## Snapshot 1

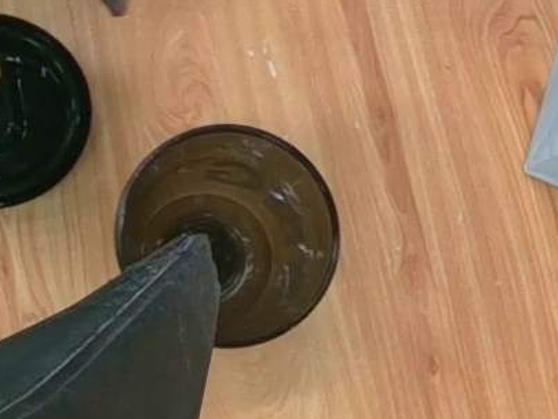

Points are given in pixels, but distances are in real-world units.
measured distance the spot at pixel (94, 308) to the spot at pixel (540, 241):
40.9 cm
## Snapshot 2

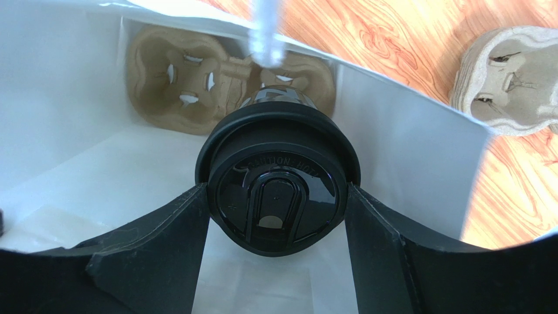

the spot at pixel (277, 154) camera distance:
13.2 cm
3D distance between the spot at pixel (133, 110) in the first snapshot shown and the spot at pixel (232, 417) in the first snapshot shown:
15.8 cm
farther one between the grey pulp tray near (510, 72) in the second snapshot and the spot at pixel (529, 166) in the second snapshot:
the spot at pixel (529, 166) in the second snapshot
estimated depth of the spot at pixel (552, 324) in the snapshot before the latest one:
48.1 cm
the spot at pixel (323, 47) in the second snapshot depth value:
32.2 cm
